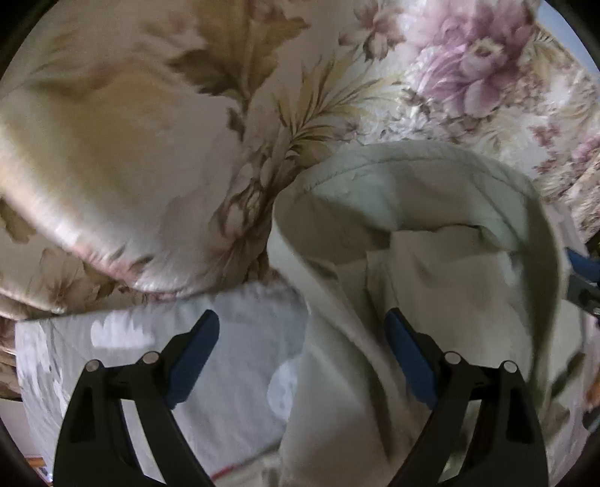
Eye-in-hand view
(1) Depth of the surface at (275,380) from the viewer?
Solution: From the lens, the surface at (275,380) is about 0.129 m away.
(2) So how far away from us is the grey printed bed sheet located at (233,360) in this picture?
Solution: The grey printed bed sheet located at (233,360) appears at a camera distance of 0.133 m.
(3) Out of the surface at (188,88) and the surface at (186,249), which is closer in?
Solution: Between the surface at (188,88) and the surface at (186,249), the one closer to the camera is the surface at (188,88).
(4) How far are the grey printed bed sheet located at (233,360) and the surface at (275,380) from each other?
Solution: The distance of the grey printed bed sheet located at (233,360) from the surface at (275,380) is about 0.031 m.
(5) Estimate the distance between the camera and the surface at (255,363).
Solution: The estimated depth of the surface at (255,363) from the camera is 0.133 m.
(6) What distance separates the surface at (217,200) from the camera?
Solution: The camera sees the surface at (217,200) at a depth of 0.133 m.
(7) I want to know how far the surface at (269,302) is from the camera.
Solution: The surface at (269,302) appears at a camera distance of 0.150 m.
